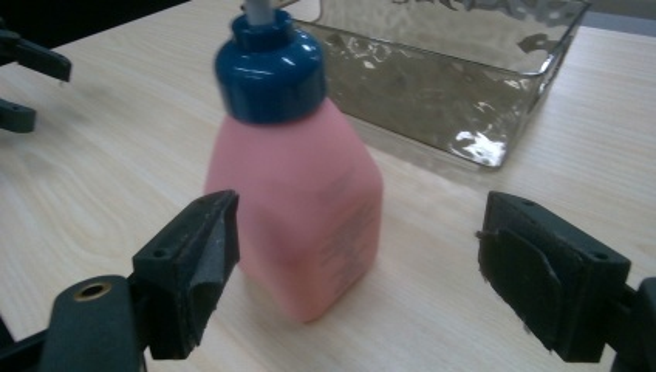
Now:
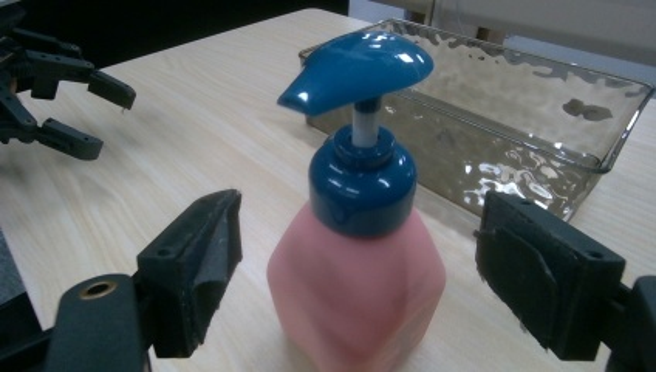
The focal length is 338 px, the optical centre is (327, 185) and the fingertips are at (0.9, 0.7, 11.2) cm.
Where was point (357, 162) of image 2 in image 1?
[257, 40]
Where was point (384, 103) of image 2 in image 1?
[330, 41]
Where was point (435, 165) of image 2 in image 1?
[388, 105]
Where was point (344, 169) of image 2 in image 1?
[247, 53]
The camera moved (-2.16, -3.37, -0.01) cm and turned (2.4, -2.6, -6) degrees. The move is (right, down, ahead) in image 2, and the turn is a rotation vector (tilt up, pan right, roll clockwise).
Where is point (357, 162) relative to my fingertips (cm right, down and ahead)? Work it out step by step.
In image 1: (257, 40)
Lens distortion: small
Without the rotation = (257, 40) rotated by (-2.4, 2.6, 6) degrees = (288, 52)
Disparity in y = 52 - 162 = -110 px
Pixels from centre = 52 - 185 = -133 px
Depth = (focal length × move down - pixels from centre × move ahead) / disparity = (338 × (-3.37) - (-133) × (-0.01)) / (-110) = (-1139.06 - 1.33) / (-110) = -1140.39 / (-110) = 10.4 cm
Right of the camera = (x - centre x) × depth / focal length = (357 - 327) × 10.4 / 338 = 0.9 cm
Down from the camera = (y - centre y) × depth / focal length = (162 - 185) × 10.4 / 338 = -0.7 cm
Offset = (right, down, depth) - fingertips = (0.9, -0.7, 10.4) - (0.9, 0.7, 11.2) = (0.0, -1.4, -0.8) cm
If I closed now, would that point be between the fingertips? maybe
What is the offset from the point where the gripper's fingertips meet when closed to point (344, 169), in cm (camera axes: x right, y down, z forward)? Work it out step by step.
In image 1: (247, 53)
Lens distortion: small
Without the rotation = (247, 53) rotated by (-2.4, 2.6, 6) degrees = (277, 63)
Disparity in y = 63 - 169 = -106 px
Pixels from centre = 63 - 185 = -122 px
Depth = (focal length × move down - pixels from centre × move ahead) / disparity = (338 × (-3.37) - (-122) × (-0.01)) / (-106) = (-1139.06 - 1.22) / (-106) = -1140.28 / (-106) = 10.8 cm
Right of the camera = (x - centre x) × depth / focal length = (344 - 327) × 10.8 / 338 = 0.5 cm
Down from the camera = (y - centre y) × depth / focal length = (169 - 185) × 10.8 / 338 = -0.5 cm
Offset = (right, down, depth) - fingertips = (0.5, -0.5, 10.8) - (0.9, 0.7, 11.2) = (-0.4, -1.2, -0.4) cm
If I closed now, would that point be between the fingertips? maybe
